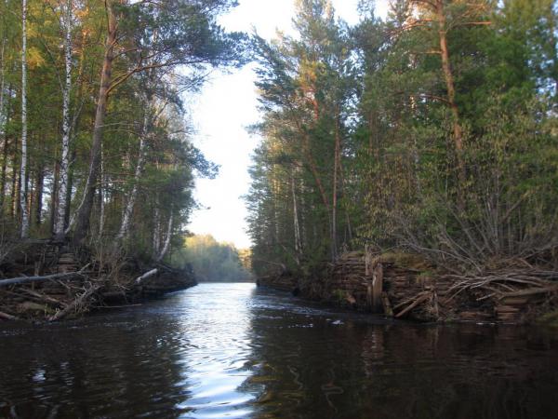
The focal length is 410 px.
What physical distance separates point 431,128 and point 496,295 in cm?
615

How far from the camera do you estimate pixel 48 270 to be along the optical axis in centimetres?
1394

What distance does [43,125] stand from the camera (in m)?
17.8

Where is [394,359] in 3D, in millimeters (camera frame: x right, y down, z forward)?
(2051, 2661, 7188)

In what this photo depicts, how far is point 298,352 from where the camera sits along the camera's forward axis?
7.89 m

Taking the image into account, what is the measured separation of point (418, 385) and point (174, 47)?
1492 centimetres

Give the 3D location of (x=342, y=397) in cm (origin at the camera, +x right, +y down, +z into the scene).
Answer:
(79, 233, 505)

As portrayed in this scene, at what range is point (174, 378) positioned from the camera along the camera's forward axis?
5.88m

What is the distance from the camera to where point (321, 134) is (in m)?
22.6

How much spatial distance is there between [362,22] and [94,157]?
1301cm

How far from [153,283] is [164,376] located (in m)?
19.8

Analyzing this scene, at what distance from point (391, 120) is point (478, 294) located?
9.92m

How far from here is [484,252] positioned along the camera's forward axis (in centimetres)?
1292

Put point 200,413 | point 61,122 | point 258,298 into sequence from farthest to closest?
point 258,298 > point 61,122 > point 200,413

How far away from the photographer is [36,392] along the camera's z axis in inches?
201

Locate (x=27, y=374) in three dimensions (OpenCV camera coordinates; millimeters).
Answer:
(-3704, 2430, 5973)

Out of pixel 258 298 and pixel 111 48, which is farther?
pixel 258 298

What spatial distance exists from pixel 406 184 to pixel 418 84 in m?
3.94

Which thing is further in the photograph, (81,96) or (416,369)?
(81,96)

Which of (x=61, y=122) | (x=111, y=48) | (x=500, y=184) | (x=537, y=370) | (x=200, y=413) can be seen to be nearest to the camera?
(x=200, y=413)

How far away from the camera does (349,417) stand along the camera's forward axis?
4.34 meters

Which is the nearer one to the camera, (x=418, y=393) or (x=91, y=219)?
(x=418, y=393)

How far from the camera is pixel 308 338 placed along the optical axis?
9562mm
